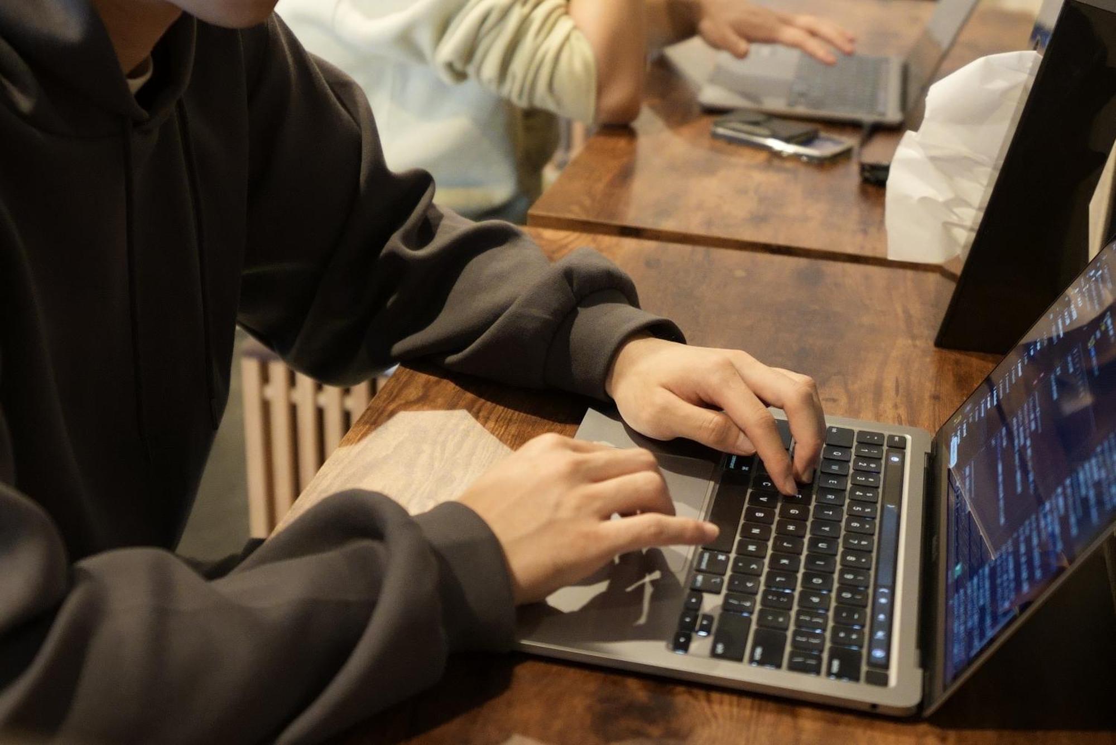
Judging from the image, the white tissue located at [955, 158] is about 23 cm long.
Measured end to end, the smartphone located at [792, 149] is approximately 17 cm.
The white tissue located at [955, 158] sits 173 cm from the camera.
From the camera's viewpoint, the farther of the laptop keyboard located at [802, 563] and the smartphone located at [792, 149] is the smartphone.
